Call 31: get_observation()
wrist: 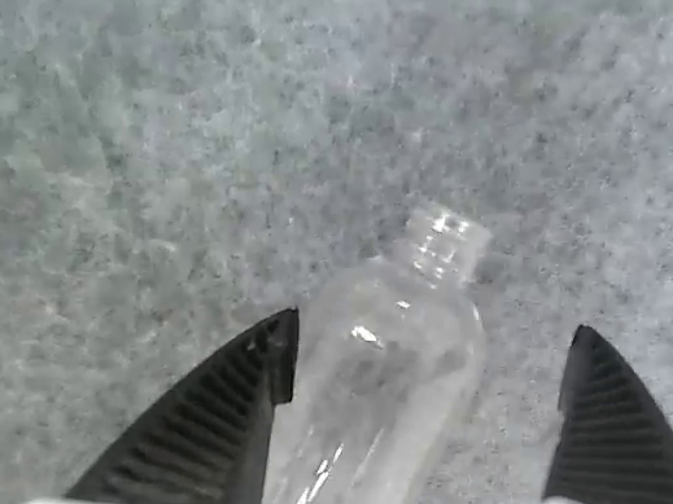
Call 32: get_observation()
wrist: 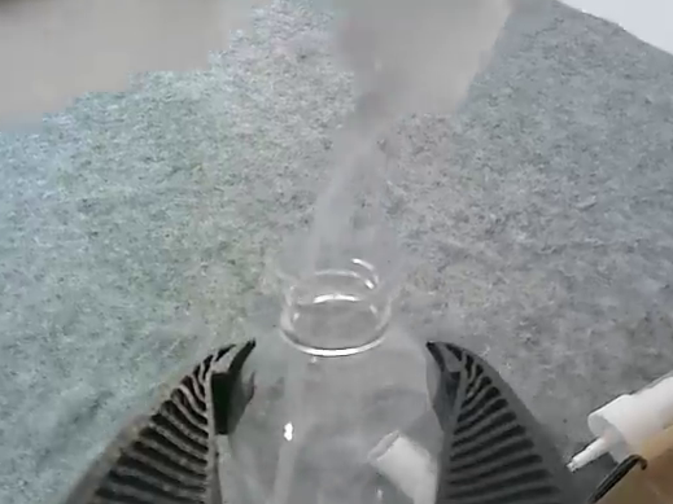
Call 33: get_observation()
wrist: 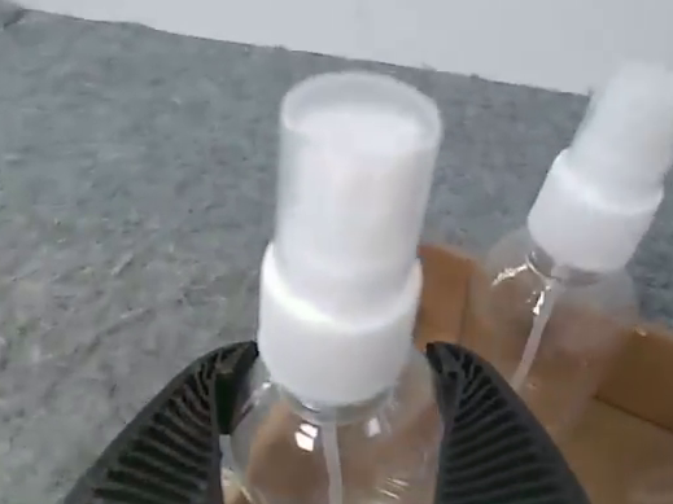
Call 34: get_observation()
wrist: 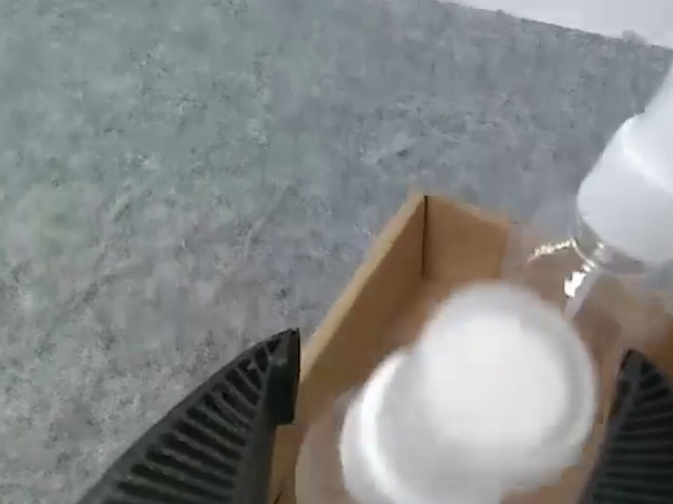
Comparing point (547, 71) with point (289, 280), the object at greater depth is point (547, 71).
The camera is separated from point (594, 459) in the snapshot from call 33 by 8.2 inches.
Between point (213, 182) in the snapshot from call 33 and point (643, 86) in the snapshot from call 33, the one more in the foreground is point (643, 86) in the snapshot from call 33.
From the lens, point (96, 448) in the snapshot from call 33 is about 8.8 inches away.
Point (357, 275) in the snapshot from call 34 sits 7.0 inches from the camera.
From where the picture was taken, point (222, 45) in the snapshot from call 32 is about 17.2 inches away.
